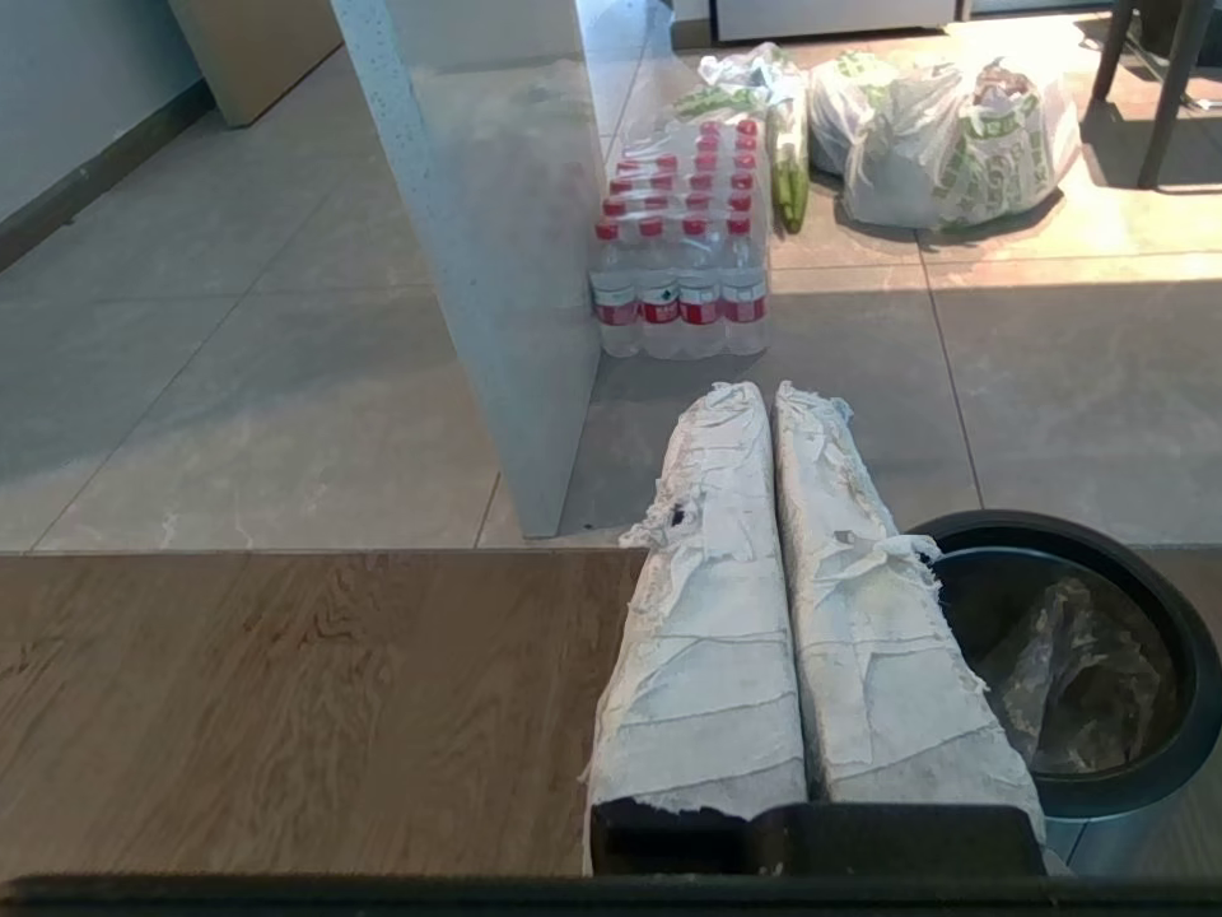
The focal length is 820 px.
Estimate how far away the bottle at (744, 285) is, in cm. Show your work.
True size ~ 20.3 cm
Edges: (744, 217), (744, 354)
Size in the image = 354 - 217 = 137 px
Distance from the camera = focal length * true size / size in the image = 820 * 20.3 / 137 = 121.5 cm
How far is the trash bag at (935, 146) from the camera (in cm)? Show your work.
True size ~ 39.0 cm
Edges: (850, 153), (1078, 136)
Size in the image = sqrt((1078 - 850)**2 + (153 - 136)**2) = 229 px
Distance from the camera = focal length * true size / size in the image = 820 * 39.0 / 229 = 139.7 cm
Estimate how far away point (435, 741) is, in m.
0.84
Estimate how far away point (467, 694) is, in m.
0.87
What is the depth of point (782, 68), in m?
1.67
